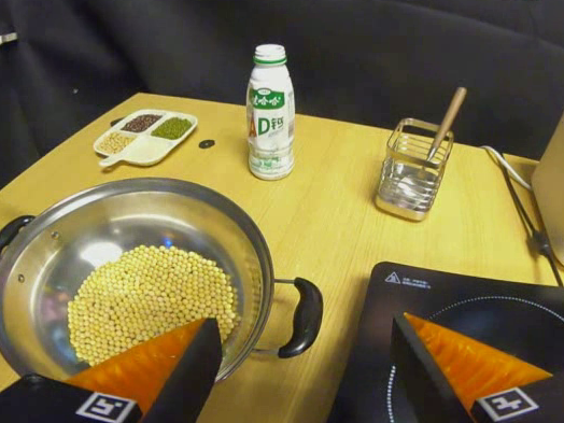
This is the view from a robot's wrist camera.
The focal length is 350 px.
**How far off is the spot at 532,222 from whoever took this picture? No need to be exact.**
~42cm

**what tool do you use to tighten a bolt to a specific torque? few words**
A torque wrench

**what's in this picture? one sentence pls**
Two orange-padded gripper fingers reach over a light wood table holding a steel pan of round yellow beans, a divided white dish, a white bottle with a green cap, a wire utensil holder and a black cooktop.

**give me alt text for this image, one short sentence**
A gripper over a wooden table with a metal pan of yellow beans, a white bottle and a black cooktop.

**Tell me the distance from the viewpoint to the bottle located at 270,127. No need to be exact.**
~44cm

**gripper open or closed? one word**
Open

